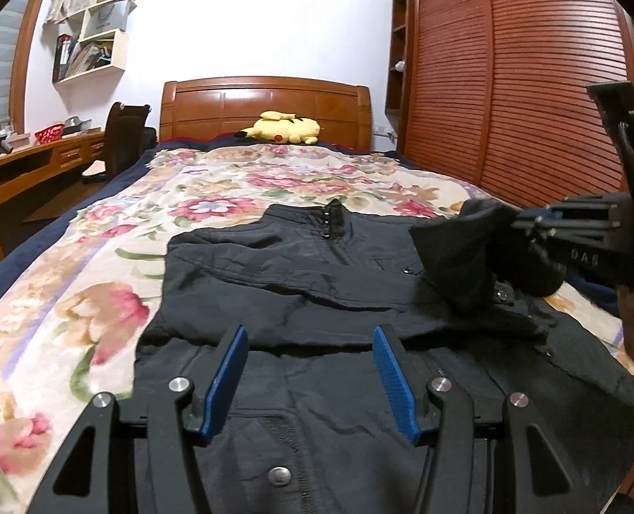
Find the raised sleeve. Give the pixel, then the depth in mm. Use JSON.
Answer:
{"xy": [460, 257], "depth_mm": 239}

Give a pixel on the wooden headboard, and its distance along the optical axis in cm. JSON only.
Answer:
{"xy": [265, 103], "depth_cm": 162.1}

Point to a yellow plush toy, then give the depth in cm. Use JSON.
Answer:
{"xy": [281, 128], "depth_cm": 150.8}

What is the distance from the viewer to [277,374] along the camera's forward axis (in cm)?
21.7

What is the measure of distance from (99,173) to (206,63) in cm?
104.1

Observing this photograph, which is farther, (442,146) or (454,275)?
(442,146)

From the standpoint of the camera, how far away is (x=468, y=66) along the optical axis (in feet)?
3.145

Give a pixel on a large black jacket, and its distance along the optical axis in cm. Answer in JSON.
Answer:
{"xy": [297, 275], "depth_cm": 33.0}

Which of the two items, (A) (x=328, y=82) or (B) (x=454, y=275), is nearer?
(B) (x=454, y=275)

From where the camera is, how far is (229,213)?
0.598 m

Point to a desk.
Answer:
(12, 171)

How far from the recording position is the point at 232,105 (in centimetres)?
157.2

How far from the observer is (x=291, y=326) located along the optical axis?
0.258 meters

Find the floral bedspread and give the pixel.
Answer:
[66, 302]

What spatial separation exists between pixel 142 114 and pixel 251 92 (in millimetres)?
752

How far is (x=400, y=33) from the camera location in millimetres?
1550

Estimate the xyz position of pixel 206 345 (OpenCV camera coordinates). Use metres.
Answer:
(-0.104, 0.083, 0.238)

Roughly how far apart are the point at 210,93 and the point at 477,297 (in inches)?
74.71

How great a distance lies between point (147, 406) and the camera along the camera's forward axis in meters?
0.063

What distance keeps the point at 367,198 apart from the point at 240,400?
0.676m

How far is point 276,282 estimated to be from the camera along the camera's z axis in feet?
1.039

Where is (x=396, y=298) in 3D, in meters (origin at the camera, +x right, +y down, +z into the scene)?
(0.094, 0.049, 0.319)

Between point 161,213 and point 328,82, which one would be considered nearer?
point 161,213
